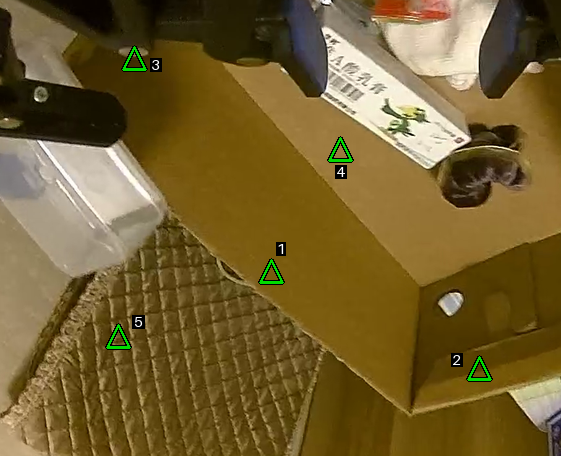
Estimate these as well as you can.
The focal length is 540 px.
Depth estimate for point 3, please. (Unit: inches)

12.0

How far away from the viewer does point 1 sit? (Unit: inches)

13.3

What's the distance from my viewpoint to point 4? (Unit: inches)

15.8

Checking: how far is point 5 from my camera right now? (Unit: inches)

26.8

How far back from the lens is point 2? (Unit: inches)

14.2

